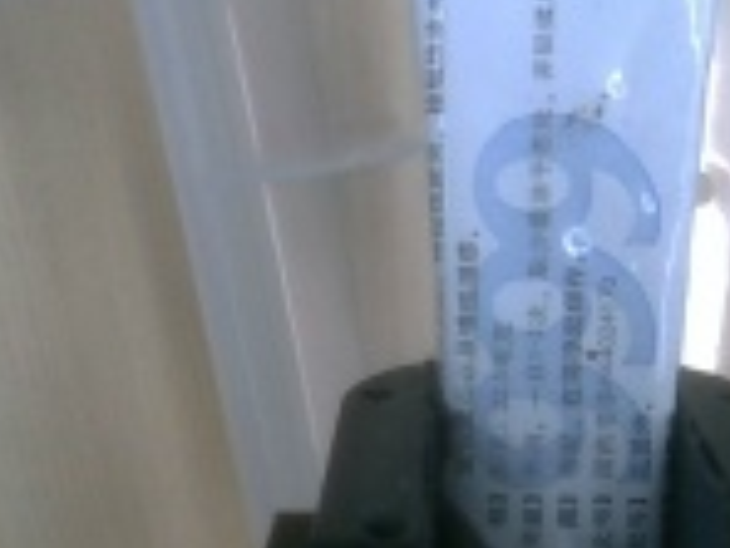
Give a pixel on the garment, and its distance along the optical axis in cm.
I can't spot any garment.

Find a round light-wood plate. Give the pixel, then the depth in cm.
I can't see the round light-wood plate here.

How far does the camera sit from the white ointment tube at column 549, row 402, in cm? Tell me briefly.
The white ointment tube at column 549, row 402 appears at a camera distance of 8.5 cm.

